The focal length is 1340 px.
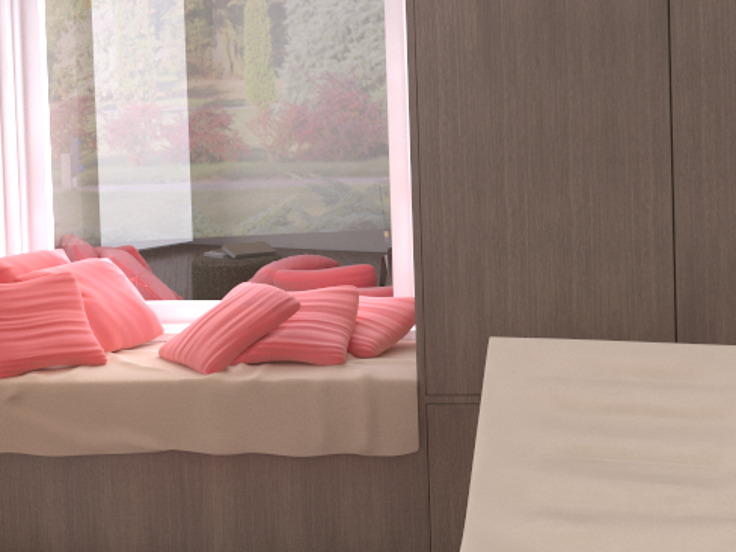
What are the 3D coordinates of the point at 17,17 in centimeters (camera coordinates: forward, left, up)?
(442, 119, 87)

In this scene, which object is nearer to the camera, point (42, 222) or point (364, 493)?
point (364, 493)

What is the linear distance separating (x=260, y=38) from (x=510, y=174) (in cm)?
117

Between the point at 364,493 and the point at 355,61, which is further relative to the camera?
the point at 355,61

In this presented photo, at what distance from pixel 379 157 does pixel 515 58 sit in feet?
2.93

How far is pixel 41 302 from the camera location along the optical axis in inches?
160

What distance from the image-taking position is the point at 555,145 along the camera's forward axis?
366 cm

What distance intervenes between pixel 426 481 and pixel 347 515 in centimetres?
24

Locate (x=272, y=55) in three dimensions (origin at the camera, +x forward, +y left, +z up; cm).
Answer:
(442, 32, 74)

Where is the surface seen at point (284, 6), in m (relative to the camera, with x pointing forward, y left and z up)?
(4.39, 0.28, 0.90)

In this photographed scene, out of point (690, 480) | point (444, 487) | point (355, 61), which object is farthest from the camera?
point (355, 61)

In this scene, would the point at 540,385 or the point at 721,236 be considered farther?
the point at 721,236

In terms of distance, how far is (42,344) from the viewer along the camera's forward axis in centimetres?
397

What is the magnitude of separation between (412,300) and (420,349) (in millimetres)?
542

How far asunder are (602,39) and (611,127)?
238 millimetres

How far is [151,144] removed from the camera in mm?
4496

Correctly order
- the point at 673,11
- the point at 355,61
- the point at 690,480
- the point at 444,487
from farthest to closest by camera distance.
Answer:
the point at 355,61 > the point at 444,487 > the point at 673,11 > the point at 690,480

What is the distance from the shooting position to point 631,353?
296 centimetres

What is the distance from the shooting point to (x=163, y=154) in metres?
4.50

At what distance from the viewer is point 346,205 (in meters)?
4.46

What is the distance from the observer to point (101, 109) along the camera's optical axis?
4.50m

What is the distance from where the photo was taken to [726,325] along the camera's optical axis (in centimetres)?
369

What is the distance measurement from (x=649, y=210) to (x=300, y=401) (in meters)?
1.10
